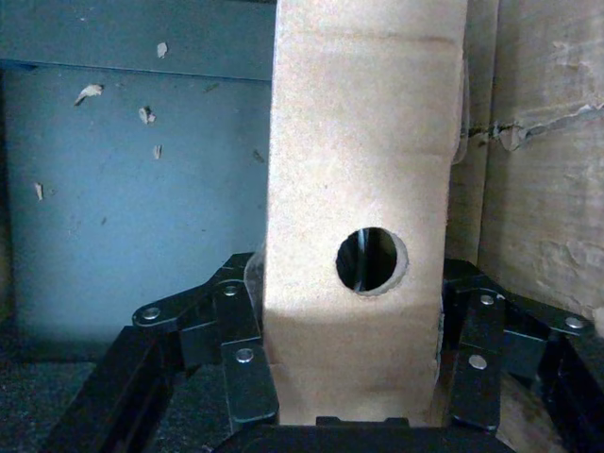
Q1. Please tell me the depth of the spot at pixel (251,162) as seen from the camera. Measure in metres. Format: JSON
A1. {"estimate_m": 0.242}

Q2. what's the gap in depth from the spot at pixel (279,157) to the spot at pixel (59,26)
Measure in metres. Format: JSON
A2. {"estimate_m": 0.099}

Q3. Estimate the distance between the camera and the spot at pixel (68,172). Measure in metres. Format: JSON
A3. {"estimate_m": 0.237}

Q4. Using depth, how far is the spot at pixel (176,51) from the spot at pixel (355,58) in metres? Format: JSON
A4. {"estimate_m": 0.141}

